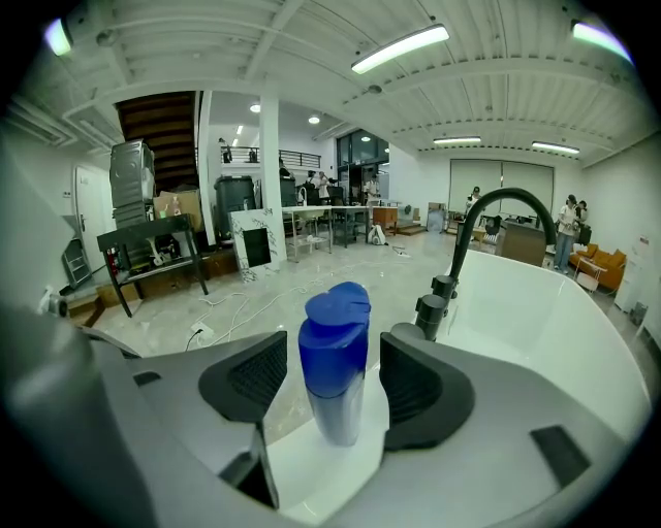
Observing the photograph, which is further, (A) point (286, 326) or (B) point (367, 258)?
(B) point (367, 258)

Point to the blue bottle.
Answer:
(335, 350)

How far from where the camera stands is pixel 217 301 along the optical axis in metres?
1.277

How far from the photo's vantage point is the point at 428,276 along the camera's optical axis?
1.698m

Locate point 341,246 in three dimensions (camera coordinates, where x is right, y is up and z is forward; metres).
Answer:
(0.192, 0.269, 2.988)

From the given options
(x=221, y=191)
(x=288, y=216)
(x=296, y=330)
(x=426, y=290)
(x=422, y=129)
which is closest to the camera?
(x=296, y=330)

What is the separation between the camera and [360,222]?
3307 millimetres

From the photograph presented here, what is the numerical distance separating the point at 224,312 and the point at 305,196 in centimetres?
207.7

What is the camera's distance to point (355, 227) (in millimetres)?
3274

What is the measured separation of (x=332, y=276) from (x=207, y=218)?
1.818 m

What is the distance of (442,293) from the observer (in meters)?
0.272

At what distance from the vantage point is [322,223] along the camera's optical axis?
11.679ft

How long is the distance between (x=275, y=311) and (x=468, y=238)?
1272mm

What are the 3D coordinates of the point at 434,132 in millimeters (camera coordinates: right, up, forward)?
(2645, 3309, 2895)

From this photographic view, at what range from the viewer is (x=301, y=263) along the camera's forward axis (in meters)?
2.209

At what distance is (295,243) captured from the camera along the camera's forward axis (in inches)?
84.44

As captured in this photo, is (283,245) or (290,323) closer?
(290,323)

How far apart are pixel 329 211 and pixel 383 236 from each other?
4.233 ft
